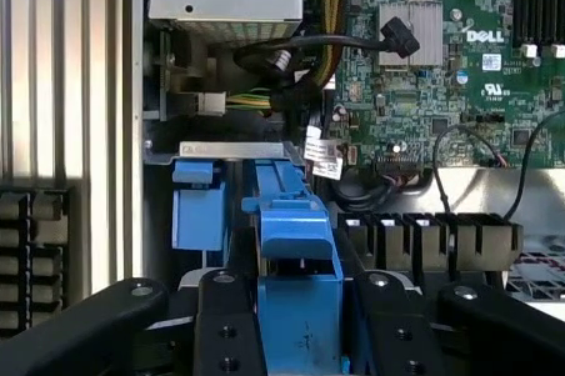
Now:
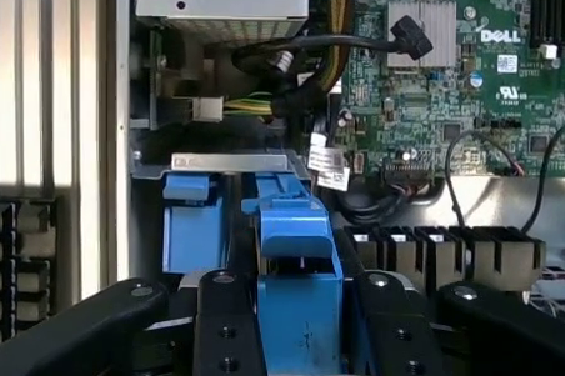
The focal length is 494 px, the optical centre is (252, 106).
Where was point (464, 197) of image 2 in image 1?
[451, 188]
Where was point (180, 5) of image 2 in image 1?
[188, 9]
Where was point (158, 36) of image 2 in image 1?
[167, 36]
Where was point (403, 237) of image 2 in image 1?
[391, 222]
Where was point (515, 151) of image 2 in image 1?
[499, 144]
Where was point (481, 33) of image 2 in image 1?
[467, 33]
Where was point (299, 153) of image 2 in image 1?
[295, 144]
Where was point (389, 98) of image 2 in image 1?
[380, 94]
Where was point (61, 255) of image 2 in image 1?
[73, 242]
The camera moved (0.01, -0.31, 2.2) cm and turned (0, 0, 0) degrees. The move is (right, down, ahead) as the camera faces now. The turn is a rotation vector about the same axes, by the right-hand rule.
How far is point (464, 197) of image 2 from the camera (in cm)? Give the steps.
In image 1: (451, 188)
Lens distortion: small
Corrected for the turn = (451, 188) rotated by (0, 0, 0) degrees = (451, 188)
Parallax in x = 451 − 464 = -13 px
Pixels from centre = 451 − 252 = 199 px
Depth = (focal length × move right − pixels from centre × move ahead) / parallax = (494 × 0.01 − 199 × 2.2) / (-13) = (4.94 − 437.8) / (-13) = -432.86 / (-13) = 33.3 cm
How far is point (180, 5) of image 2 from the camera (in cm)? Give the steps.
In image 1: (188, 9)
Lens distortion: small
Corrected for the turn = (188, 9) rotated by (0, 0, 0) degrees = (188, 9)
Parallax in x = 188 − 180 = 8 px, too small to triangulate
Estimated depth ≈ 17.6 cm
